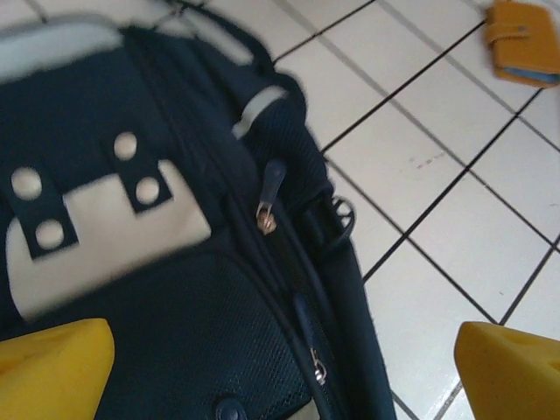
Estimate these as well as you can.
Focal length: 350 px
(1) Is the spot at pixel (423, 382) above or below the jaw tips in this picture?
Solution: In the picture, the spot at pixel (423, 382) is below the jaw tips.
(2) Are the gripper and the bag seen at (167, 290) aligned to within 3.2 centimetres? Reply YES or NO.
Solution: NO
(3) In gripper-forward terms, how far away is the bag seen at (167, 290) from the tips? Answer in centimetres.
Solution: The bag seen at (167, 290) lies ahead of the gripper tips, along the gripper axis, by 7.4 centimetres.
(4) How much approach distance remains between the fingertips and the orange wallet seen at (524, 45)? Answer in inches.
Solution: To be level with the orange wallet seen at (524, 45), the gripper must still advance 13.7 inches.
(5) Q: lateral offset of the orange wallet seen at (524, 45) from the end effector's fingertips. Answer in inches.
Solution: The left-right offset of the orange wallet seen at (524, 45) with respect to the end effector is 10.4 inches right.
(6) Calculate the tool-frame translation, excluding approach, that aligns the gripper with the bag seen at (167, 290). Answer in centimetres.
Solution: The alignment correction needed for the bag seen at (167, 290) in the gripper's own frame is 6.0 centimetres left and 4.4 centimetres down.
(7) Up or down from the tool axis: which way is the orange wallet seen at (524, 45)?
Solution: To aim directly at the orange wallet seen at (524, 45), the end effector must shift, in its own frame, up.
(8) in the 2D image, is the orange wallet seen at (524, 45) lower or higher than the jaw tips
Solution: In the 2D image, the orange wallet seen at (524, 45) appears higher than the jaw tips.
